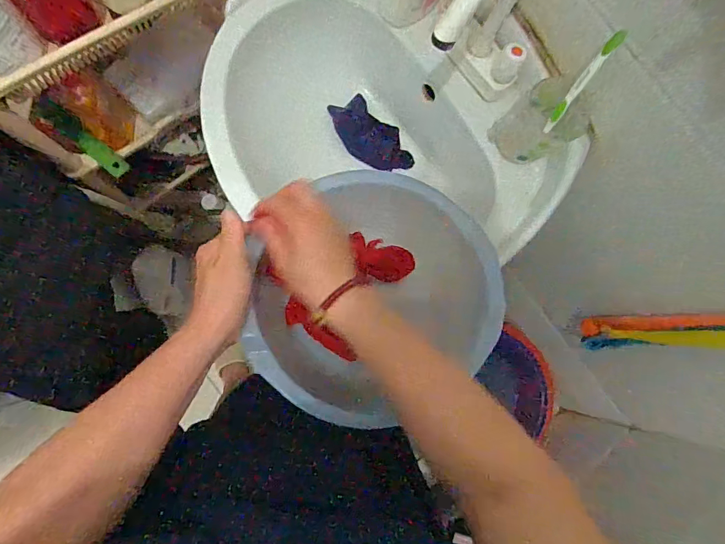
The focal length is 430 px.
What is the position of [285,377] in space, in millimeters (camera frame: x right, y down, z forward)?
(-76, 105, 431)

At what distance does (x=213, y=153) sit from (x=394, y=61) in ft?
1.057

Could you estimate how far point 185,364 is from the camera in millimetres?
367

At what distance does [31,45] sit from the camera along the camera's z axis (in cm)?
53.7

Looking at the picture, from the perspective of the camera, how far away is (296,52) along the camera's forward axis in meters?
0.666

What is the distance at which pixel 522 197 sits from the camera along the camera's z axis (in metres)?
0.620

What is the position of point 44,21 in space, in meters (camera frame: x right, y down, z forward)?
(-0.387, -0.306, 0.525)

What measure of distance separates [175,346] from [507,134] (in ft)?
1.668

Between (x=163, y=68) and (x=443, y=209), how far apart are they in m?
0.565

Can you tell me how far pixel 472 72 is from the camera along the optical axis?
2.014 feet

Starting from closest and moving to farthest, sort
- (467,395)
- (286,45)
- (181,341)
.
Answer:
1. (181,341)
2. (467,395)
3. (286,45)

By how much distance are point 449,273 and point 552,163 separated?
24.7cm

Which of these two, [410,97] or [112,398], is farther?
[410,97]

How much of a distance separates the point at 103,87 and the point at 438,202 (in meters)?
0.598

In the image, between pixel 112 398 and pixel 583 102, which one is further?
pixel 583 102

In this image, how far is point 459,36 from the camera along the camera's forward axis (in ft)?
1.985

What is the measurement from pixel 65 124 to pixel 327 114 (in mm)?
410

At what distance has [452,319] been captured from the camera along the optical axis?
1.610ft

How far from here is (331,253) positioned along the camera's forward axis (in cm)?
43.4

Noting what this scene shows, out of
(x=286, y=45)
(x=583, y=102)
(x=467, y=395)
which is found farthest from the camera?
(x=286, y=45)

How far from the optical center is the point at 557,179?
23.70 inches

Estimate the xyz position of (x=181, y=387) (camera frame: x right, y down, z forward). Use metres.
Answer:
(-0.152, 0.097, 0.362)

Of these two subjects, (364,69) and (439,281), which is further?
(364,69)
